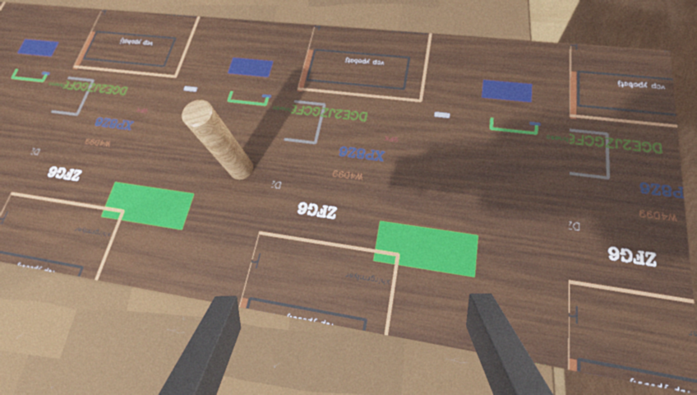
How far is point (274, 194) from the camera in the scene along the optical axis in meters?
0.303

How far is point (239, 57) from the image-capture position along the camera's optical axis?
1.154 feet

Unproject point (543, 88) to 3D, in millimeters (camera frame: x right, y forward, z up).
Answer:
(145, 312, 81)

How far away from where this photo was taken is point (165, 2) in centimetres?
38.5

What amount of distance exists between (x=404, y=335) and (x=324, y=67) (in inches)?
8.41

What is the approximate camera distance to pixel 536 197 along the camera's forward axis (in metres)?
0.282

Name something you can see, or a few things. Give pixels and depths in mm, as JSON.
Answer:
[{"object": "cylinder", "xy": [217, 138], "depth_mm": 256}]

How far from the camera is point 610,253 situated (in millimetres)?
264

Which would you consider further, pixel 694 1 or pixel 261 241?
pixel 694 1

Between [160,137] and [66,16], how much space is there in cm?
17.5

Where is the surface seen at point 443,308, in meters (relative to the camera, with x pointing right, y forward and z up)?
(0.060, 0.263, -0.069)

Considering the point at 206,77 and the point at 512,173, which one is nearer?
the point at 512,173

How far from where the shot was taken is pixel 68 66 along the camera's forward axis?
0.367m

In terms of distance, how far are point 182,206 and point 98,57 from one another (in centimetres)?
17.3

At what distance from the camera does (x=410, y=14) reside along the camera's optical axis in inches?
13.82

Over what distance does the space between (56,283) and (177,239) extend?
0.296 feet

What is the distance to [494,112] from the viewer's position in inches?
12.15

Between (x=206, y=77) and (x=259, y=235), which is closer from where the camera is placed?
(x=259, y=235)
